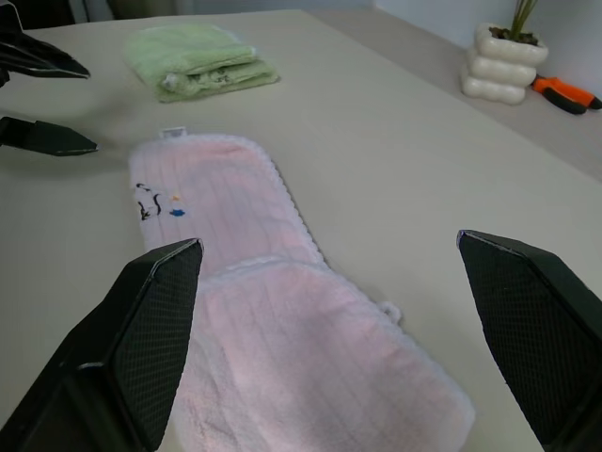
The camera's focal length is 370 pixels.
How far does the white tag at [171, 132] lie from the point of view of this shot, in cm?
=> 38.1
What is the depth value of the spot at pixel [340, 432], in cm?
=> 18.5
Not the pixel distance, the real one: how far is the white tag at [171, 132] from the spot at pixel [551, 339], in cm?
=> 37.8
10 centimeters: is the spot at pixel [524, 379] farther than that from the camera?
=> no
